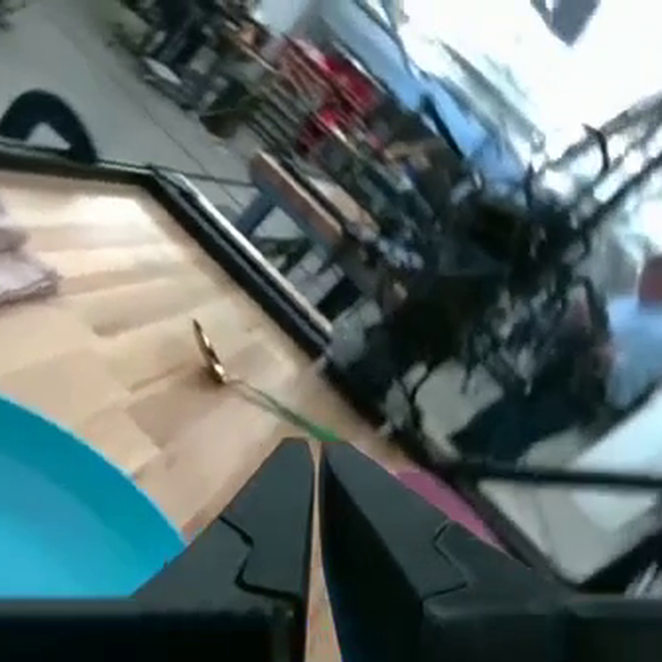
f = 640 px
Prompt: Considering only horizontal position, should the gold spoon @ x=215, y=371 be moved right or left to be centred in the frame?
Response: right

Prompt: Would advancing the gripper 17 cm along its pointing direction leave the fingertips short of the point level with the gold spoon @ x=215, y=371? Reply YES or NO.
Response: YES

